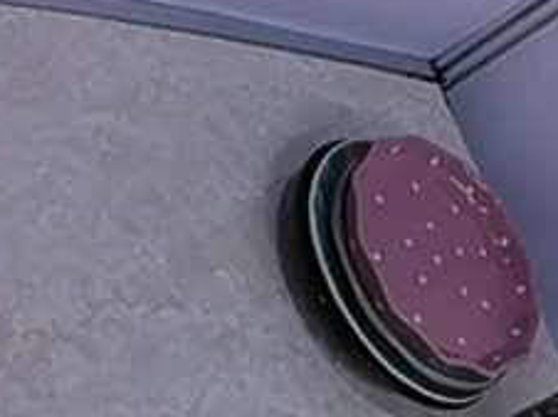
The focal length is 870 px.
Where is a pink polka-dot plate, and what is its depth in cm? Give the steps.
Location: (438, 250)
Edges: (368, 150), (510, 363)
Apparent span = √((510 − 368)² + (363 − 150)²) = 256 px
Physical span ≈ 19.0 cm
Distance = focal length × physical span / apparent span = 870 × 19.0 / 256 = 64.6 cm
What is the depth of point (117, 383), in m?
0.447
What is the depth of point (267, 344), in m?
0.548
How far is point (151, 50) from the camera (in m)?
0.576
